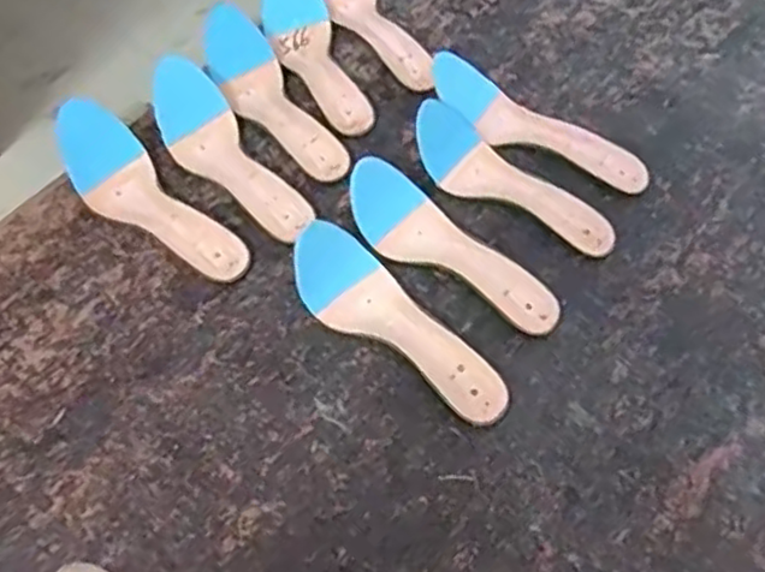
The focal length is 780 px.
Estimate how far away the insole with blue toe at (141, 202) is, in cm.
71.6
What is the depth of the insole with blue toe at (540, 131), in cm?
79.3
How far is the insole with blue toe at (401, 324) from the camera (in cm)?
64.9
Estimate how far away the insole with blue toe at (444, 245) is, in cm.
69.5
